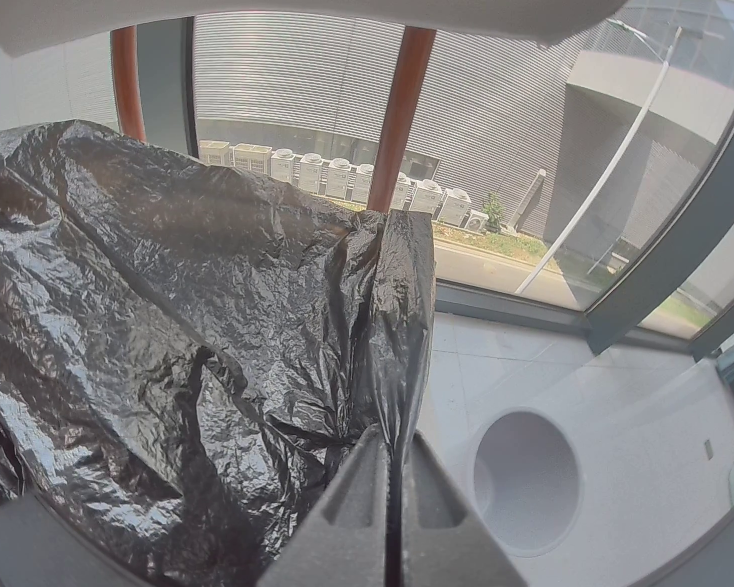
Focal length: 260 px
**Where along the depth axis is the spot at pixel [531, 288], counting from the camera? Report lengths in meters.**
I'd say 0.787 meters.

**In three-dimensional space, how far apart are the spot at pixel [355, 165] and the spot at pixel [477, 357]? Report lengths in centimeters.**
60.5 centimeters

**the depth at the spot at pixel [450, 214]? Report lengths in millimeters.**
Somewhere near 628 millimeters.

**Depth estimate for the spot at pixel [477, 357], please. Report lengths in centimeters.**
69.5 centimeters or so.

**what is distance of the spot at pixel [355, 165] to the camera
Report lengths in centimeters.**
55.7 centimeters or so.

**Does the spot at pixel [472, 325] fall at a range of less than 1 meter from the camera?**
yes

